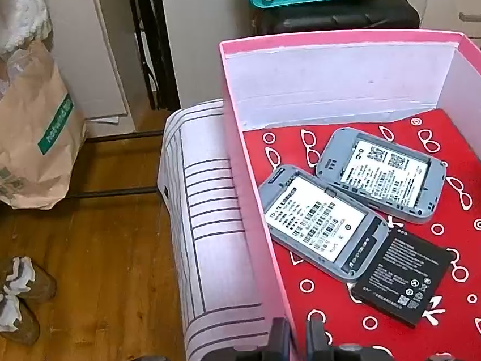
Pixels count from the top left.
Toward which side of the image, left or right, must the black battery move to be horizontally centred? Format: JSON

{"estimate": "left"}

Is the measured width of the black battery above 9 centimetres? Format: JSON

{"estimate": false}

